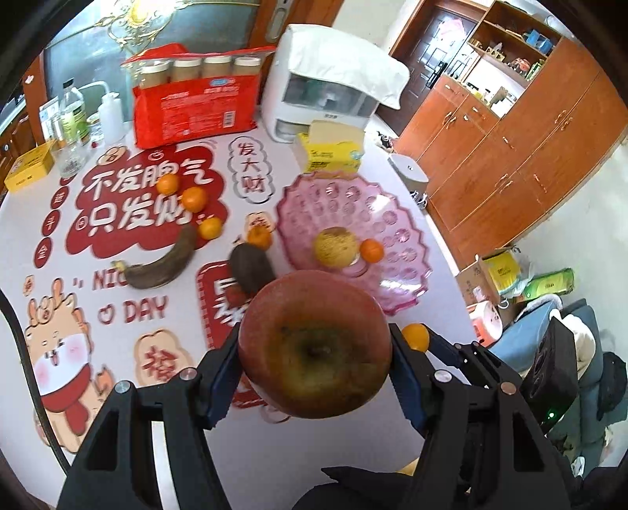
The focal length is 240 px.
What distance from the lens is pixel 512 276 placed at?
130.9 centimetres

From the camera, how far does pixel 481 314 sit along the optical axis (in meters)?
1.144

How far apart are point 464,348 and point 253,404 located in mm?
256

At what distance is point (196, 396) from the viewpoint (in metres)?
0.067

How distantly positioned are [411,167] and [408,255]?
4.077 ft

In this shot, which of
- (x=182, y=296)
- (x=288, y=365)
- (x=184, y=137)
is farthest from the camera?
(x=184, y=137)

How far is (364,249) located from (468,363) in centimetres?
27.0

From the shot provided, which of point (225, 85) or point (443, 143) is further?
point (443, 143)

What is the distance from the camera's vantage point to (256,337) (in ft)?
0.267

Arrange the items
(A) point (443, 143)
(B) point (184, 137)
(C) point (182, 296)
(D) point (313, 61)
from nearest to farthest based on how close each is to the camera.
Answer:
(C) point (182, 296) → (D) point (313, 61) → (B) point (184, 137) → (A) point (443, 143)

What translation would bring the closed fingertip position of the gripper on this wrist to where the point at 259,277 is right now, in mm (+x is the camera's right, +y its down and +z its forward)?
(-69, -20, 178)

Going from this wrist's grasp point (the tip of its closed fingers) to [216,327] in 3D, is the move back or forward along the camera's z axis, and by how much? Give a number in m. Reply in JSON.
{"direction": "forward", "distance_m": 0.170}

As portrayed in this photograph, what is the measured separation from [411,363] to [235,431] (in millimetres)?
271

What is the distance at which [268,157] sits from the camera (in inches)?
19.43

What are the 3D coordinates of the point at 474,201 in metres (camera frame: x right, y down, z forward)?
(1.222, -0.492, 1.473)

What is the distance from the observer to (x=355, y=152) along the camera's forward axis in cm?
49.6

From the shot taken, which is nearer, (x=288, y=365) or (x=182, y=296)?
(x=288, y=365)

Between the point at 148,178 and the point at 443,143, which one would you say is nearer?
the point at 148,178

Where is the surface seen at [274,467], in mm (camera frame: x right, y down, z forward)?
(-50, 263, 230)

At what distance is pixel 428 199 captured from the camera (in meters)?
1.891

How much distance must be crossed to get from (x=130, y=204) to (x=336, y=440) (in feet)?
1.677

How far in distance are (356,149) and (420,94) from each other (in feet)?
8.490

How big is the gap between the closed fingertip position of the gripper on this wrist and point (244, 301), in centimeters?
22.2

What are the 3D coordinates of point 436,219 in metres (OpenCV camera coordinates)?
(1.065, -0.398, 1.850)

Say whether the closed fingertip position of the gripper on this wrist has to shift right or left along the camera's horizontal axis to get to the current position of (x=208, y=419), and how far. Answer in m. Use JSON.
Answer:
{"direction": "left", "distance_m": 0.033}

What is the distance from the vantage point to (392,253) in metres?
0.435

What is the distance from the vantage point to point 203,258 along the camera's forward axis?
34.0cm
